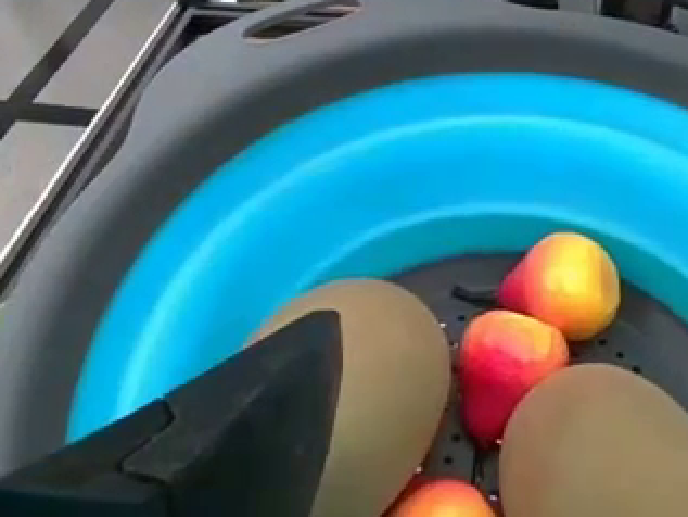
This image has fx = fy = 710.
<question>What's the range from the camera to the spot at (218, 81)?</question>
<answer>17.8 centimetres</answer>
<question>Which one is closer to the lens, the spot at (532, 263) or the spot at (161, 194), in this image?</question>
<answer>The spot at (161, 194)</answer>
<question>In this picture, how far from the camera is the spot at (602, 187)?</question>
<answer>19.4 centimetres</answer>
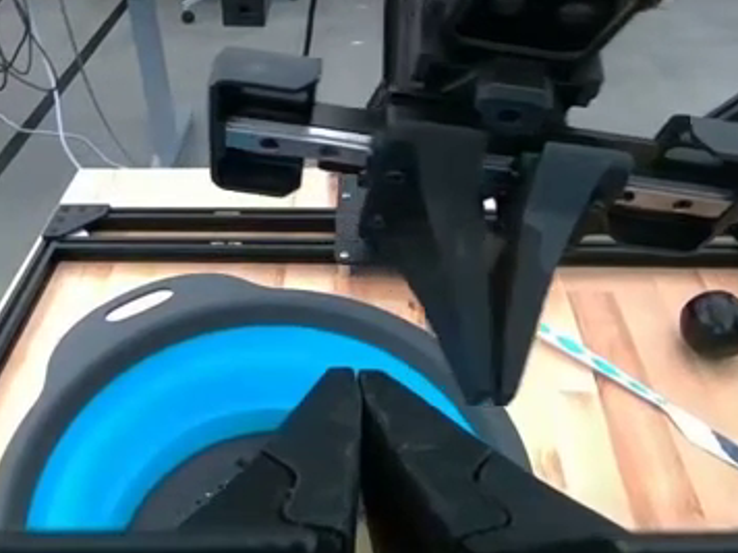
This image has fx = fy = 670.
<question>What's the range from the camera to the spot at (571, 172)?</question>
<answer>20.7 centimetres</answer>
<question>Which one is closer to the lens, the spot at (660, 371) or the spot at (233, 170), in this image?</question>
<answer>The spot at (233, 170)</answer>
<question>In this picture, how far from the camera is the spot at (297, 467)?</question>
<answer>7.1 centimetres</answer>
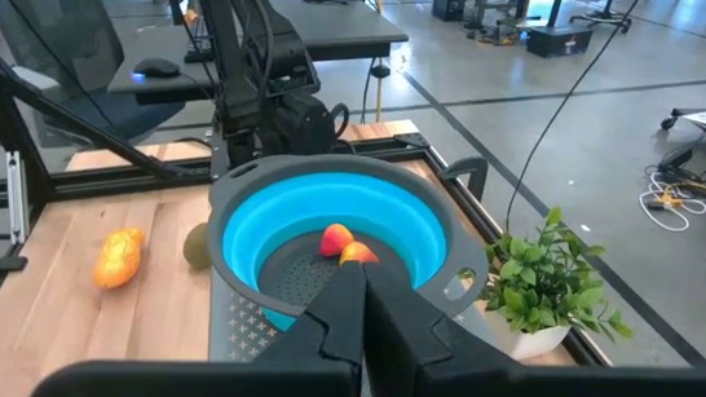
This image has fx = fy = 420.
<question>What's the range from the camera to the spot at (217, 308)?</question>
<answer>36.0 centimetres</answer>
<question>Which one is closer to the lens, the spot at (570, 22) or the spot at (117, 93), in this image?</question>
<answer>The spot at (117, 93)</answer>
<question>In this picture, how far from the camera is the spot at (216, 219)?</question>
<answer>33.4 centimetres</answer>
